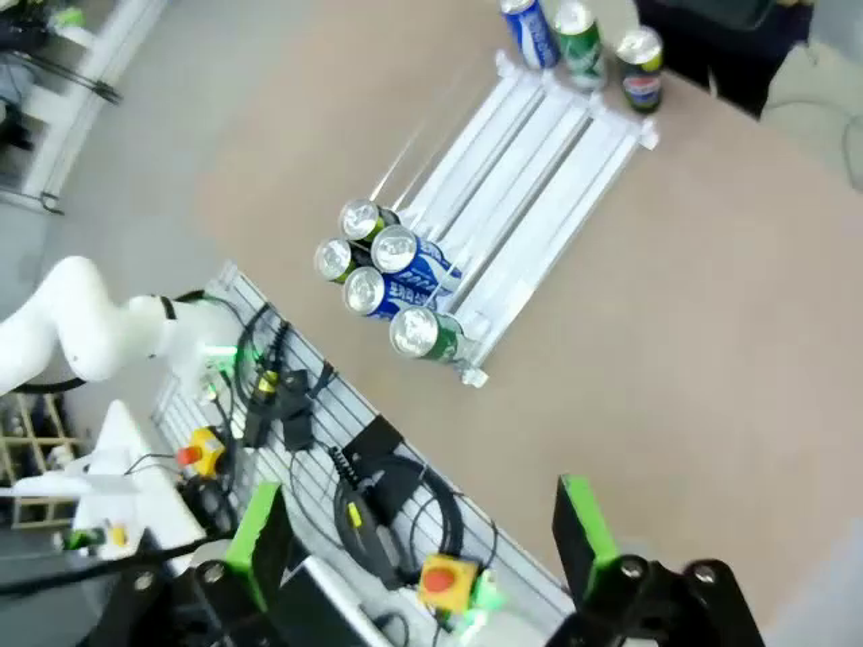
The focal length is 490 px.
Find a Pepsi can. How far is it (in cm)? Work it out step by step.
Position in the image: (372, 295)
Endpoints: (373, 317), (391, 279)
Size in pixels = √((391 - 373)² + (317 - 279)²) = 42 px
Physical size ≈ 4.3 cm
Distance from the camera = focal length · physical size / size in pixels = 490 · 4.3 / 42 = 50.2 cm
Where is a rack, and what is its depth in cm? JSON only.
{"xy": [51, 511], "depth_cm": 204.0}
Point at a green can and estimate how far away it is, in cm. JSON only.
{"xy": [576, 27], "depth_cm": 44.3}
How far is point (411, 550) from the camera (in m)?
0.76
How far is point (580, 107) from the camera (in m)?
0.56
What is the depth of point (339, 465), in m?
0.79
